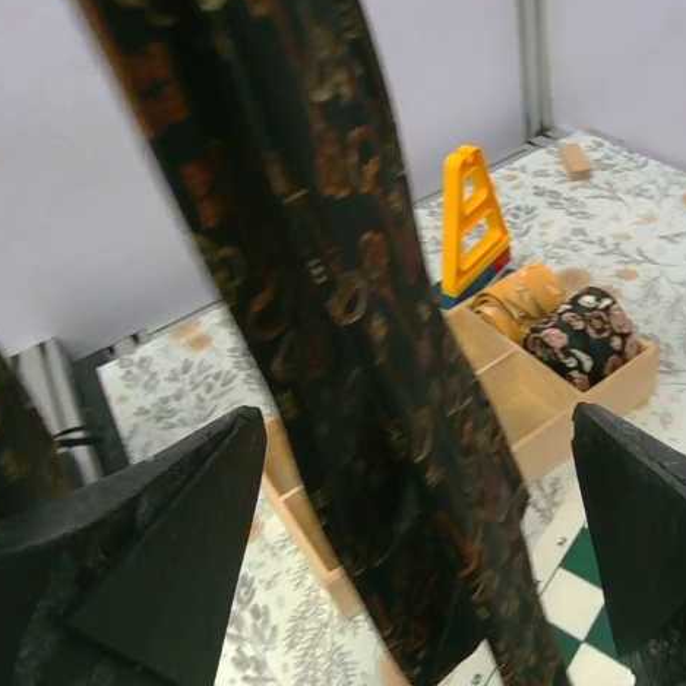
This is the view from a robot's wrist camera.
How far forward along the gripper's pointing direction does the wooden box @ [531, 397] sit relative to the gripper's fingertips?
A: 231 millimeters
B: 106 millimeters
A
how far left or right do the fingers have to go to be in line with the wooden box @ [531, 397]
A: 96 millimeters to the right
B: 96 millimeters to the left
A
